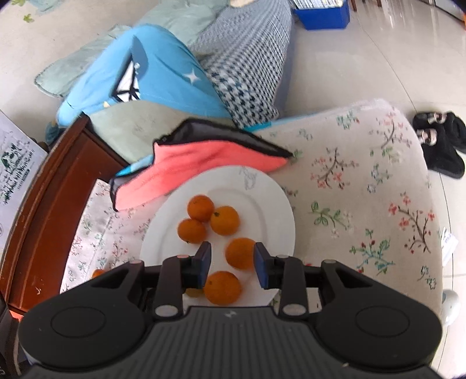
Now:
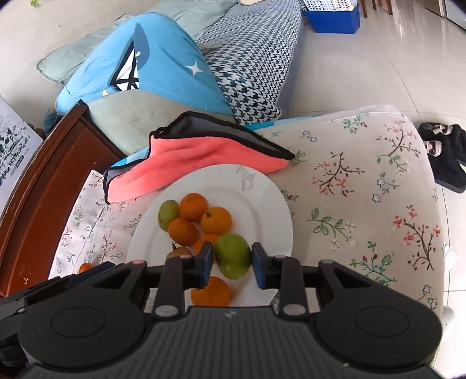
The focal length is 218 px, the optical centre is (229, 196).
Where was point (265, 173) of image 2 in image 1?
[265, 172]
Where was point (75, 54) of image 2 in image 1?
[71, 67]
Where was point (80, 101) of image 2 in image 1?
[82, 113]
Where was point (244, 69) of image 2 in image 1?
[239, 73]
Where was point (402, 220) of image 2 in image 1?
[396, 207]
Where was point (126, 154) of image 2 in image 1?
[129, 163]
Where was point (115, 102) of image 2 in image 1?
[117, 113]
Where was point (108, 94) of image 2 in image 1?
[110, 105]
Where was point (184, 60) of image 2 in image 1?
[181, 68]
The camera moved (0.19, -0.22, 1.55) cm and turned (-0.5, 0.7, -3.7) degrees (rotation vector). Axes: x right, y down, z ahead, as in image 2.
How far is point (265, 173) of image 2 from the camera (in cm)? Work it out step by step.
Same point in image 1: (265, 172)
Lens distortion: small
Without the rotation = (265, 172) rotated by (0.5, -0.7, 3.7) degrees = (264, 172)
Shift in x = 264 - 265 = -1 px, too small to triangulate
Depth ~ 23.7 cm
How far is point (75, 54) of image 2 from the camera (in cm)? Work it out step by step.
Same point in image 1: (71, 67)
Lens distortion: too large to triangulate
Depth ~ 51.0 cm
